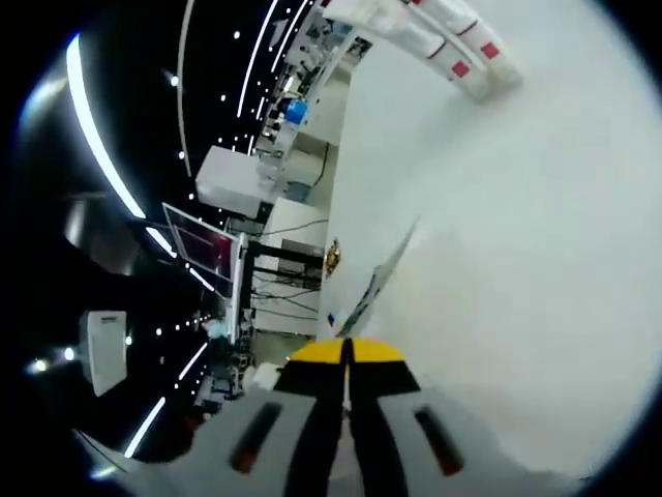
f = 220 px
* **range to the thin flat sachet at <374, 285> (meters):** 0.28
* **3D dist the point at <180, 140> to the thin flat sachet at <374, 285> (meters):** 4.33
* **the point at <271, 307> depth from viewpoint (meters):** 1.68
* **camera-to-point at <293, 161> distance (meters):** 3.55
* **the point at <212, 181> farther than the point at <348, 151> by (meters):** 3.43
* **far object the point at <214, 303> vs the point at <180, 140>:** point at <214, 303>
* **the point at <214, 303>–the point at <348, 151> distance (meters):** 5.58
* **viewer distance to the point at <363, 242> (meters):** 0.33
